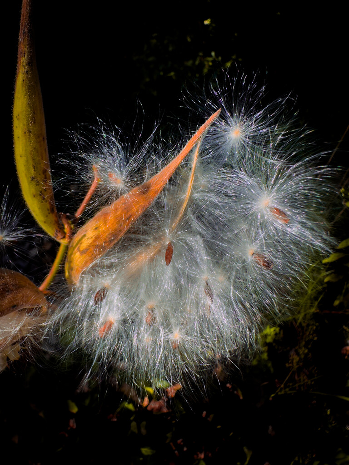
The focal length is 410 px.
I'm curious how long the open milkweed pod at column 121, row 215 is. Roughly 0.087 m.
Tell me how far into the scene the open milkweed pod at column 121, row 215 sits, measured from the camera. Roughly 0.155 m.
